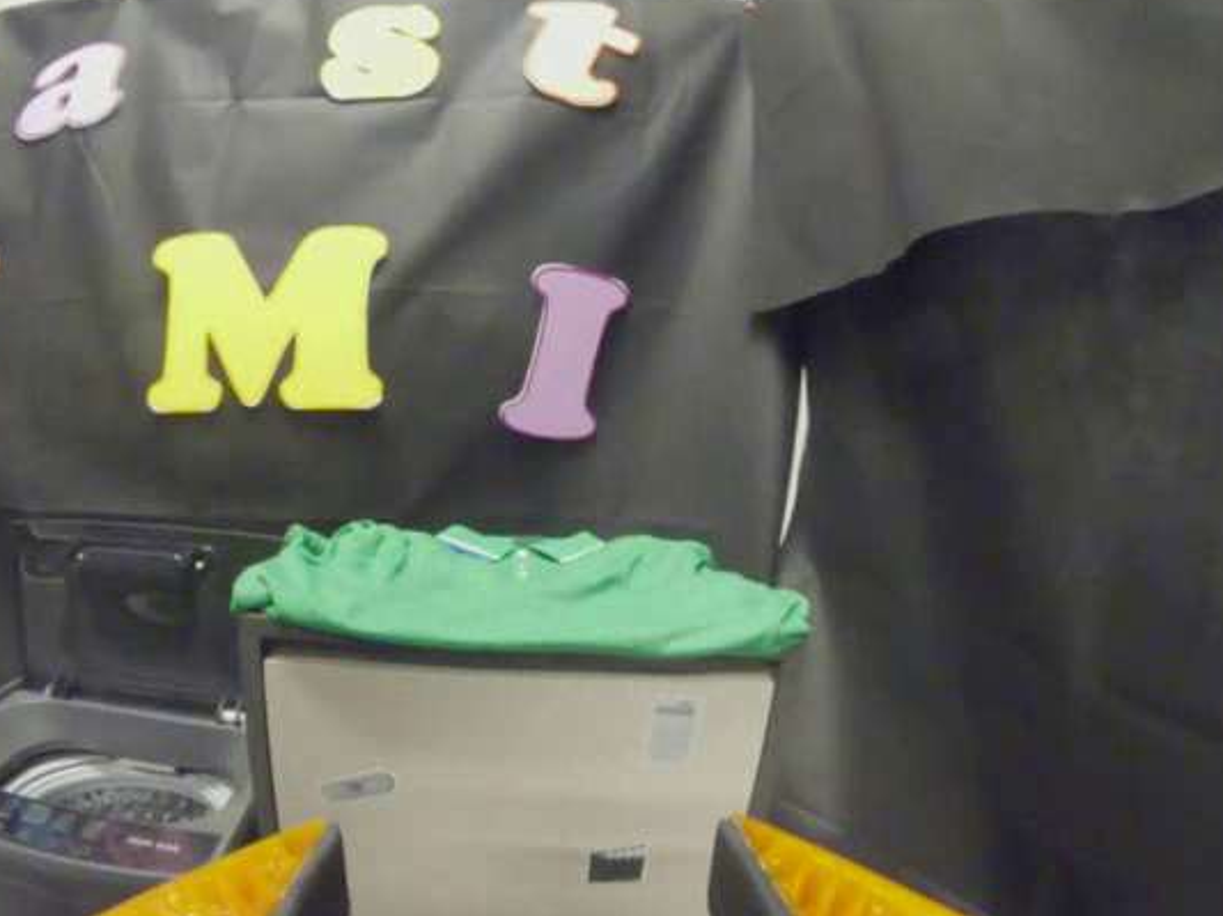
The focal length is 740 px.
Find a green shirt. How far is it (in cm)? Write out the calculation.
Location: (570, 595)
Edges: (238, 577), (806, 605)
Apparent size = √((806 − 238)² + (605 − 577)²) = 569 px
Physical size ≈ 41.5 cm
Distance from the camera = focal length × physical size ÷ apparent size = 740 × 41.5 ÷ 569 = 54.0 cm
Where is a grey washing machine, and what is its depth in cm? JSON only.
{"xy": [79, 795], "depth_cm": 67.0}
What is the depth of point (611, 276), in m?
1.060
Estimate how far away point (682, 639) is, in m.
0.489
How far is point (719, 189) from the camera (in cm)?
103.1
